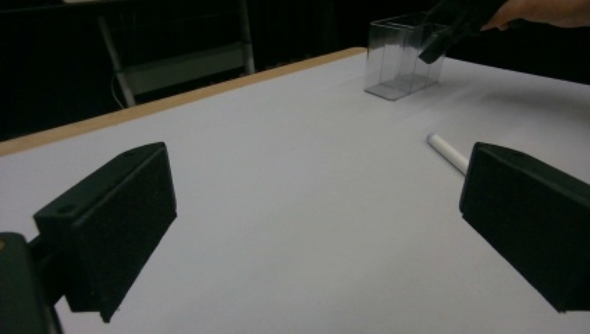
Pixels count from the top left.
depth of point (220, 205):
27.9 centimetres
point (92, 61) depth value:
151.0 centimetres
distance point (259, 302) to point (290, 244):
5.3 centimetres
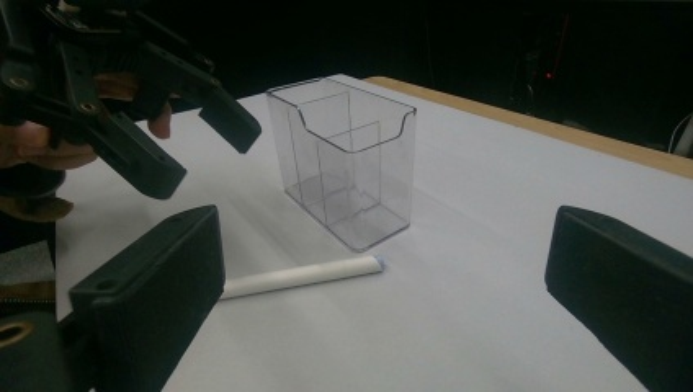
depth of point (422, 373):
18.9 centimetres
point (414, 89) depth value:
69.5 centimetres
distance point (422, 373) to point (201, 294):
15.2 centimetres
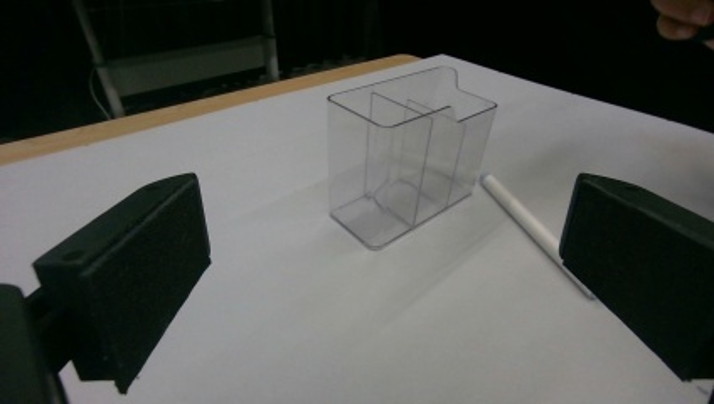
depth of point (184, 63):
162.3 centimetres
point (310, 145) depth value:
40.3 centimetres
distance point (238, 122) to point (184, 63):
143.6 centimetres
